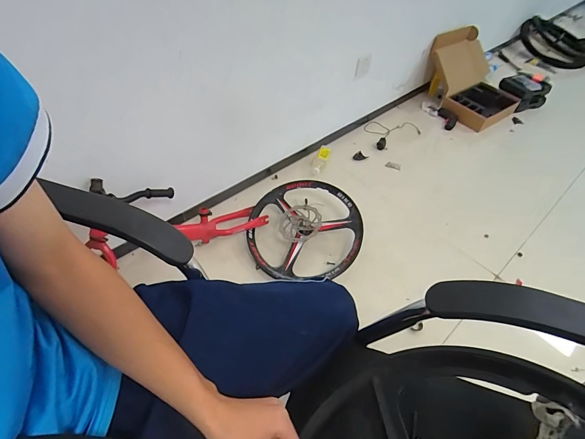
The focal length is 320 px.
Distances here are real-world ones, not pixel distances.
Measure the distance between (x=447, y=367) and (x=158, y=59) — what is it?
2.832 ft

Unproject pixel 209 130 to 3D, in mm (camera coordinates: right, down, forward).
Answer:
(-285, -303, 1131)

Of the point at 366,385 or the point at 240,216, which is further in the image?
the point at 240,216

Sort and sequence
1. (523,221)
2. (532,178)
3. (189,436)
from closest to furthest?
(189,436), (523,221), (532,178)

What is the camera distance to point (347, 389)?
41.4 cm

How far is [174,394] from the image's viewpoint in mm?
349

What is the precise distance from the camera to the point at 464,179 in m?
1.485

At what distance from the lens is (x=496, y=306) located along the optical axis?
1.121ft

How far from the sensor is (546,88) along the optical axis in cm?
184.8

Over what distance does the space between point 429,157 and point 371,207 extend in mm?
508

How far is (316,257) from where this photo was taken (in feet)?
3.942

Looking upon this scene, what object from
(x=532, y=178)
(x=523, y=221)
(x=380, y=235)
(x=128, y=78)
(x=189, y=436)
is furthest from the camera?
(x=532, y=178)

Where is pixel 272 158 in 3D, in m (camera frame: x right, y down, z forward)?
(-0.106, -0.330, 1.779)

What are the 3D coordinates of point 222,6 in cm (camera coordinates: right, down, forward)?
(-14.1, -42.8, 67.3)

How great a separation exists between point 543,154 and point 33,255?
209.8 cm

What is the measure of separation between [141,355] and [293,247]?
817mm

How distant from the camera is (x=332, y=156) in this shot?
154.6 centimetres

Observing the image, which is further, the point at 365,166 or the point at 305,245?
the point at 365,166

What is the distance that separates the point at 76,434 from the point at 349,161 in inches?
55.90

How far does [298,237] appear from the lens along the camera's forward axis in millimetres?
1124

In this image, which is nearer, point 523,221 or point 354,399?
point 354,399

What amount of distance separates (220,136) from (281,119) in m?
0.490

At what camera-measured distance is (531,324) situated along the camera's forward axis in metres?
0.332
